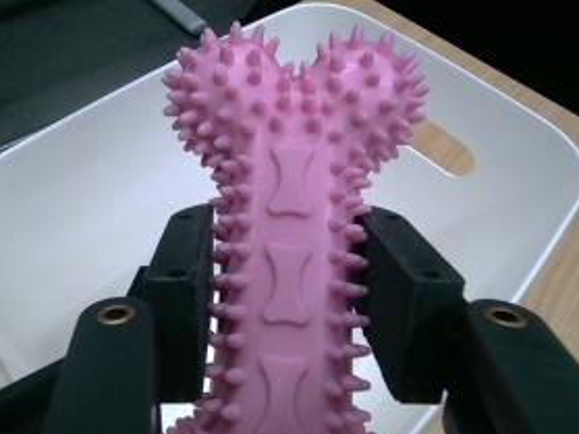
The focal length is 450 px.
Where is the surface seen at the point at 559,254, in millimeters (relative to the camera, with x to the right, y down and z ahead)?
(212, 30, 381)

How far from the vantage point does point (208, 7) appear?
172.4 cm

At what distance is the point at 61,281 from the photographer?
24.2cm

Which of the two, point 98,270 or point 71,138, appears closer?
point 71,138

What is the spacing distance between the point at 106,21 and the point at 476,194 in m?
1.635

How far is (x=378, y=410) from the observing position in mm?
284

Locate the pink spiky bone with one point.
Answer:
[287,225]

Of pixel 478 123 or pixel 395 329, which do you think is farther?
pixel 478 123

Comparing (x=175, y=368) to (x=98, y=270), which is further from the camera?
(x=98, y=270)

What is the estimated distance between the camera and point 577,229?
399mm

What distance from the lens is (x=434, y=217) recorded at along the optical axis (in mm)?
311

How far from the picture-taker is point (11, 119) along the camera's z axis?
4.024 ft

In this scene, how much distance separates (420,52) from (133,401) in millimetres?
249

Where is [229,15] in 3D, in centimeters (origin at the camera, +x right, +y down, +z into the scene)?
(-23.5, -77.4, 171.2)

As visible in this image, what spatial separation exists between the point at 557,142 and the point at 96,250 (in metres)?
0.247

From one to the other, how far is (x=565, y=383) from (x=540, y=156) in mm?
209

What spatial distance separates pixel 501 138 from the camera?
0.251m

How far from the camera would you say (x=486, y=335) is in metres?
0.068
